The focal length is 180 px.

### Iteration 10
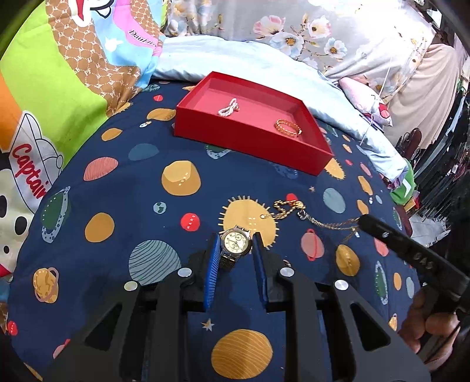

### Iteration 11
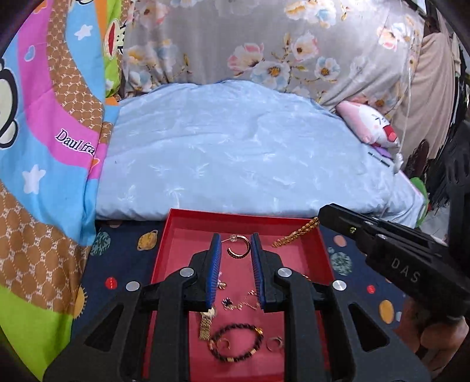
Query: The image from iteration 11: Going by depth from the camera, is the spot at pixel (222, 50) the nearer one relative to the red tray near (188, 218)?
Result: no
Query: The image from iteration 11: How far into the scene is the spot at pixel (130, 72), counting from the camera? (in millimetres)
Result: 662 millimetres
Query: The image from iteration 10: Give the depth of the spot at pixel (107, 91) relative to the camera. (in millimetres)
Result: 227 millimetres
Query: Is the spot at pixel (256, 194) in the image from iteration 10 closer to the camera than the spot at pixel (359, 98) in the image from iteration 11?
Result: yes
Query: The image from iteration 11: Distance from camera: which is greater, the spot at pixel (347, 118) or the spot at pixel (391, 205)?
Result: the spot at pixel (347, 118)
